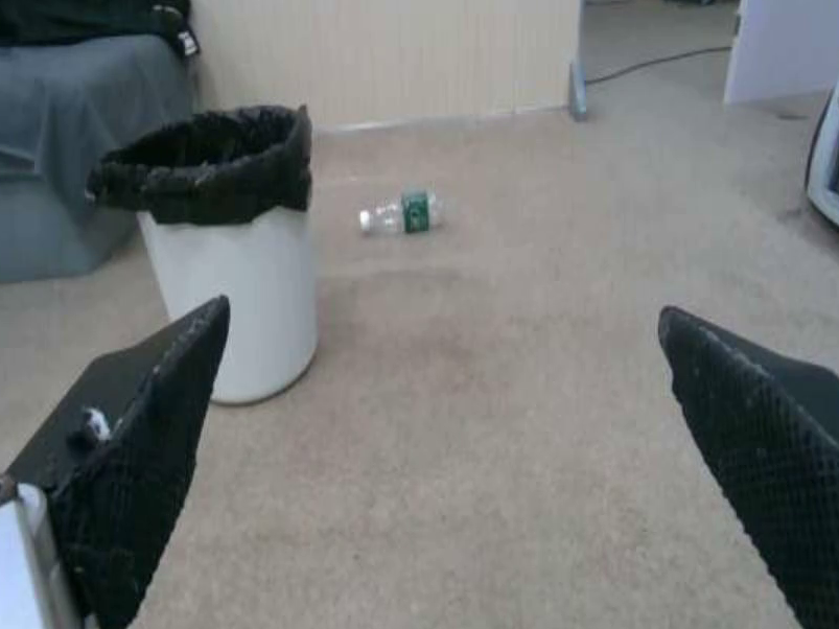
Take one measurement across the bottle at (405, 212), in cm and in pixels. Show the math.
Real size ≈ 16.9 cm
Endpoints: (359, 217), (441, 209)
Size in pixels = sqrt((441 - 359)^2 + (217 - 209)^2) = 82 px
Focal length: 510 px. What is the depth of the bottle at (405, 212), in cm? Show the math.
Depth = focal length * real size / size in pixels = 510 * 16.9 / 82 = 105.1 cm
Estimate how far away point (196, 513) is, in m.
0.548
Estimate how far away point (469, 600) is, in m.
0.454
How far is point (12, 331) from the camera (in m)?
0.891
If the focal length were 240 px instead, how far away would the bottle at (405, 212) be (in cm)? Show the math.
Depth = focal length * real size / size in pixels = 240 * 16.9 / 82 = 49.5 cm
